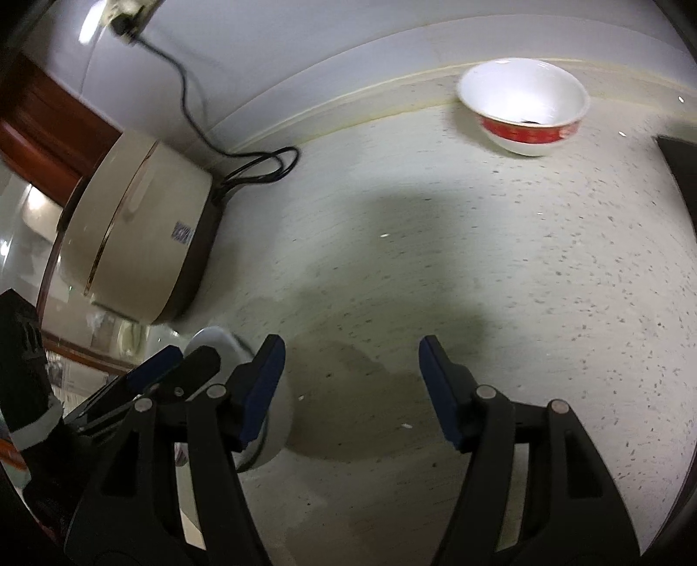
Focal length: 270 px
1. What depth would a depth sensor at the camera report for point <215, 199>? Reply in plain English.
It's 35.2 cm away.
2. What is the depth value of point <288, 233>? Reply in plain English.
Maybe 27.4 cm.
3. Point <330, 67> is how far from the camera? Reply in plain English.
Maybe 22.7 cm.
